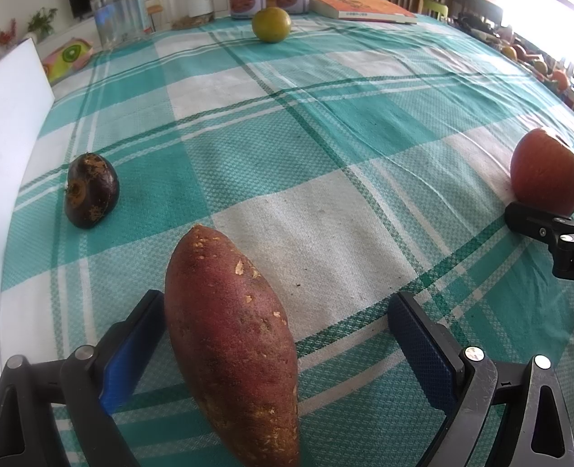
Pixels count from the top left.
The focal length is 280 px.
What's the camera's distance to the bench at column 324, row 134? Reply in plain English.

The bench at column 324, row 134 appears at a camera distance of 17.7 centimeters.

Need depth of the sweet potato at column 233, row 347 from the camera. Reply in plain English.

Along the camera's viewing axis, the sweet potato at column 233, row 347 is 7.1 centimeters out.

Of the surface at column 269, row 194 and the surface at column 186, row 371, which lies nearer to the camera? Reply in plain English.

When the surface at column 269, row 194 and the surface at column 186, row 371 are compared by distance to the camera, the closer is the surface at column 186, row 371.

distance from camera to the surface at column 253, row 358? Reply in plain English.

The surface at column 253, row 358 is at a depth of 7.1 centimeters.

